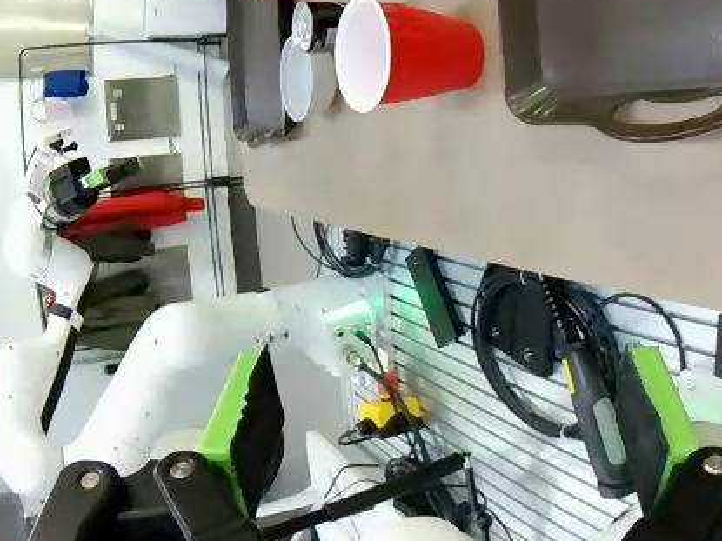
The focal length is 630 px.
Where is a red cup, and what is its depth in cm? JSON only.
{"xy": [399, 54], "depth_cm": 49.2}
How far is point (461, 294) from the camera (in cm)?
88.4
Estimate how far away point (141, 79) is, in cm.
350.9
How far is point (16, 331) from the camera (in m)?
3.355
